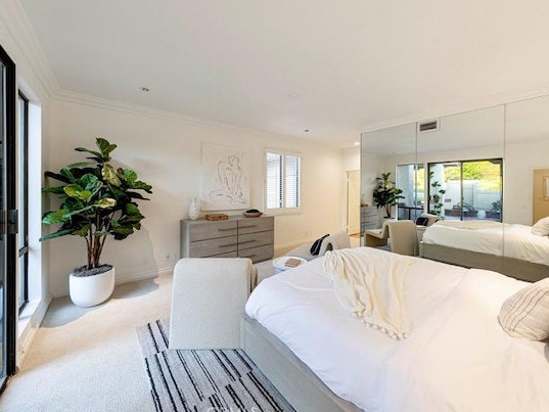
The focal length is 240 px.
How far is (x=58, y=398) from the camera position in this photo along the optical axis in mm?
1628

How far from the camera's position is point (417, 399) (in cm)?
92

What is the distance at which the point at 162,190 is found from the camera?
3884 millimetres

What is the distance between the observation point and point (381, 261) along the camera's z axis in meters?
2.19

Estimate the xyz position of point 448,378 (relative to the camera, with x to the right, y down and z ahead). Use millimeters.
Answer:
(678, 671, 934)

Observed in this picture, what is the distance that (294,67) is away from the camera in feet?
7.86

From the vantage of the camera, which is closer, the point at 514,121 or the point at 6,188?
the point at 6,188

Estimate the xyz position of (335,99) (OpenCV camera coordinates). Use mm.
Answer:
(816, -1406, 3189)

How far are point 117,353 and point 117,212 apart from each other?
2.01 meters

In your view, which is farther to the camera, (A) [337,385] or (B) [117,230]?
(B) [117,230]

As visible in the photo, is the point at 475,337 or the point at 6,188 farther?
the point at 6,188

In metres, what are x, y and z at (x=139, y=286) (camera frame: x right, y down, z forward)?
(-1.84, 1.10, 3.42)

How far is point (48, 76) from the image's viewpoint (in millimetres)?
2644

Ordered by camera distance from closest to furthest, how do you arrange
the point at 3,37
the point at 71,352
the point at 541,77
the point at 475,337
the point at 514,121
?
the point at 475,337, the point at 3,37, the point at 71,352, the point at 541,77, the point at 514,121

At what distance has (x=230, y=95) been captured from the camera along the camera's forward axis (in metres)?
3.12

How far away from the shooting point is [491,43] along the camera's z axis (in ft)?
6.32

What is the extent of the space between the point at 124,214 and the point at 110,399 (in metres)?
2.06

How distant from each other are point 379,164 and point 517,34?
8.86 ft

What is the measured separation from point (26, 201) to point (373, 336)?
3.38 metres

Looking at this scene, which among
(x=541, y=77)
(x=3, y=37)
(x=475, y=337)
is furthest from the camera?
(x=541, y=77)

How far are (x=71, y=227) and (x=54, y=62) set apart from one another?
5.45 ft

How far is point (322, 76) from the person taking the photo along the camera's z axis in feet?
8.39

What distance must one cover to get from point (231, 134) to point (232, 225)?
5.63ft
